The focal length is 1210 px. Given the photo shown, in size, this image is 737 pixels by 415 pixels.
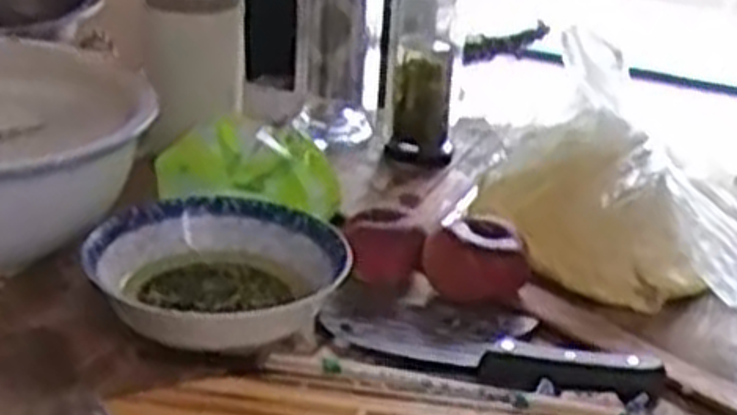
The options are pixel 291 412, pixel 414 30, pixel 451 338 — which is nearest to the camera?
pixel 291 412

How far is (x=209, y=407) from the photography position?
745 mm

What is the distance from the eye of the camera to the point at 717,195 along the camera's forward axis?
1013 mm

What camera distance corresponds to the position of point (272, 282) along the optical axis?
3.013 feet

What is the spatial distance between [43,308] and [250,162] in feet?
0.639

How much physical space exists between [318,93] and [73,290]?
417mm

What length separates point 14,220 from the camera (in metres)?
0.921

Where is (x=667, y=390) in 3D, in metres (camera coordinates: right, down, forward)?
(0.193, 0.119, 0.776)

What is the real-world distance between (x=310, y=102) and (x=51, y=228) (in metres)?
0.374

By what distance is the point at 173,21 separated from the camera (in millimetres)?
1096

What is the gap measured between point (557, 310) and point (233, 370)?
0.839ft

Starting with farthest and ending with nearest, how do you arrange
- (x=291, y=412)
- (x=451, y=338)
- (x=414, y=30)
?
(x=414, y=30) > (x=451, y=338) > (x=291, y=412)

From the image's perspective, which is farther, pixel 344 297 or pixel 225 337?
pixel 344 297

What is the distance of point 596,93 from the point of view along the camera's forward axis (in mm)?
1019

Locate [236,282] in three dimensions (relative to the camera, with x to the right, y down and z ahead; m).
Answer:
(-0.099, 0.056, 0.911)

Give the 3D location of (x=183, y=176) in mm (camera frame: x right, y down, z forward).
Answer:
(-153, -25, 1000)

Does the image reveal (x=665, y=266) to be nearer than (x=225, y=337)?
No

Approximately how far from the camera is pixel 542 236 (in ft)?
3.105

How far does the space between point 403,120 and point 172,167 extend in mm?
264

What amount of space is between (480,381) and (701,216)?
24.3 centimetres

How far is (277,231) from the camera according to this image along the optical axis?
91.3cm

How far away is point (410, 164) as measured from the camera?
1194mm

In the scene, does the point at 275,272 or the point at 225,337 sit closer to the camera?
the point at 225,337
